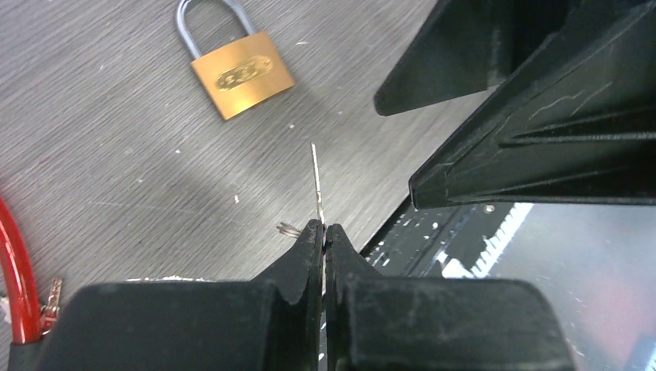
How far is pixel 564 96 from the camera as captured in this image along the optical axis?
0.095 m

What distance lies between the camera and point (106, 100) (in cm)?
24.0

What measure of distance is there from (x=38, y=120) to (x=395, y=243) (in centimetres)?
30.1

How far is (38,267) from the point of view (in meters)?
0.222

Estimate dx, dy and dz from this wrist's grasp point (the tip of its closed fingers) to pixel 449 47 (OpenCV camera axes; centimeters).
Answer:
(6.5, -9.0, 2.1)

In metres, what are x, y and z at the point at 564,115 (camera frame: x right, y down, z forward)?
(0.071, -0.022, 0.099)

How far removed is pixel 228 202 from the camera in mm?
271

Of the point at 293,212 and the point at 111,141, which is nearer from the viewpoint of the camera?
the point at 111,141

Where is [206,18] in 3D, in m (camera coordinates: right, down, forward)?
(-0.098, -0.137, 0.267)

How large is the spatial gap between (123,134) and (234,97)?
85 millimetres

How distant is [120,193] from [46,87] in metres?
0.085

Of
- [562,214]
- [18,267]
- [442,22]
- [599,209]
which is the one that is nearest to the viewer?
[442,22]

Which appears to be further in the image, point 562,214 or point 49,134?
point 562,214

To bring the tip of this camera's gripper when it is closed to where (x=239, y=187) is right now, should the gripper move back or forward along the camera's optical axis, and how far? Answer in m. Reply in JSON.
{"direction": "forward", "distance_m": 0.125}

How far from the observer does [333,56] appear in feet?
1.016

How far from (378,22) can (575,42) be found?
275 mm

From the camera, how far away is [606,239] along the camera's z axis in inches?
18.25

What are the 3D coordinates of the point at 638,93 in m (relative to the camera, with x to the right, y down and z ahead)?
(0.089, -0.027, 0.095)

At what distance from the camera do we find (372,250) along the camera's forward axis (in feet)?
1.054

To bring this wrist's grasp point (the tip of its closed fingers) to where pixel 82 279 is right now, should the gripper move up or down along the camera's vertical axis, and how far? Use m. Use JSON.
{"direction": "down", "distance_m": 0.046}

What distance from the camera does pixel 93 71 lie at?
0.237 metres

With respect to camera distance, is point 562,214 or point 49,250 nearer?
point 49,250

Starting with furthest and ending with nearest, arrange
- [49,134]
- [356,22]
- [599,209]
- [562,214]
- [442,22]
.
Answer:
[599,209] → [562,214] → [356,22] → [49,134] → [442,22]

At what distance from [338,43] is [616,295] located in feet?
1.695

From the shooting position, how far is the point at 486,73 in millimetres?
180

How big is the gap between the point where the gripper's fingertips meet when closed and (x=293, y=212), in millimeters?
145
